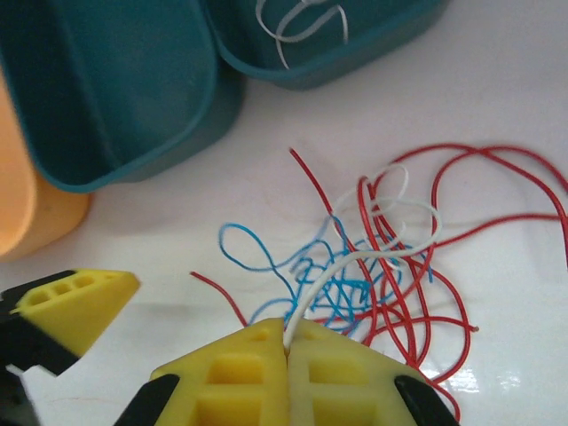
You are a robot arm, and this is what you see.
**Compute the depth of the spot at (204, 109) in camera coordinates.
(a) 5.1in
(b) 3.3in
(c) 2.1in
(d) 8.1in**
d

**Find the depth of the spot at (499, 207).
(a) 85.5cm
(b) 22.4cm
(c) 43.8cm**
b

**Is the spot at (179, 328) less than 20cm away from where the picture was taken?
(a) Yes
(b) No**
b

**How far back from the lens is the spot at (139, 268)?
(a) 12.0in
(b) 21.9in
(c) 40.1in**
a

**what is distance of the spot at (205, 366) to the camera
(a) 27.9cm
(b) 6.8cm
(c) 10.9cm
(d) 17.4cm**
b

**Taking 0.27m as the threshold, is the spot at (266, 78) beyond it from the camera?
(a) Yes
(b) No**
b

